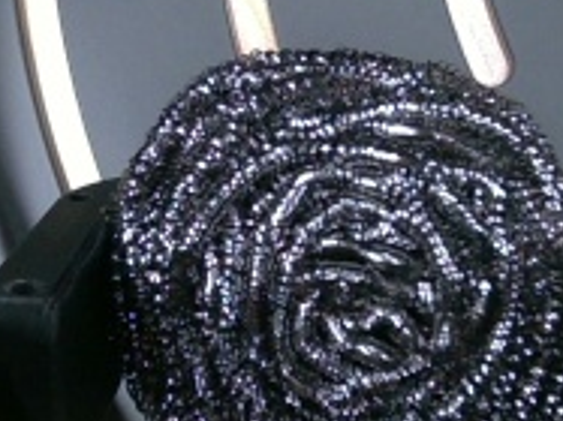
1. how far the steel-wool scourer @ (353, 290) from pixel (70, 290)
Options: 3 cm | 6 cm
3 cm
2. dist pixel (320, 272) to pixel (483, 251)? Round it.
2 cm
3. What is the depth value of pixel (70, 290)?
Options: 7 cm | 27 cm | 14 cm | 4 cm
7 cm
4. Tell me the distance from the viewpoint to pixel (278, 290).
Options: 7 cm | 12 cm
7 cm
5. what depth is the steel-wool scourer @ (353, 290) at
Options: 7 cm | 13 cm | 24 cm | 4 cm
7 cm
